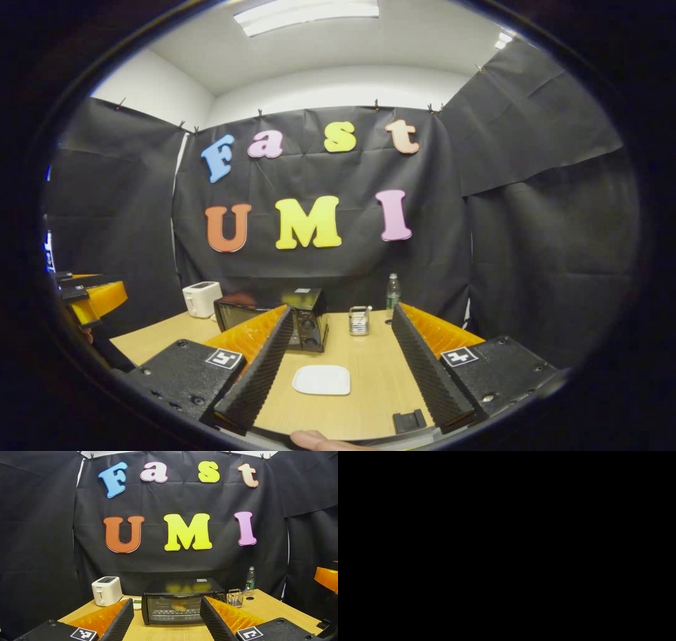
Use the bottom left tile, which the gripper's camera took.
- the point at [56, 509] depth: 79.9 cm
- estimated 3D distance, the point at [168, 469] to the point at [56, 509]: 96.8 cm
- the point at [219, 569] z distance from camera: 100.2 cm
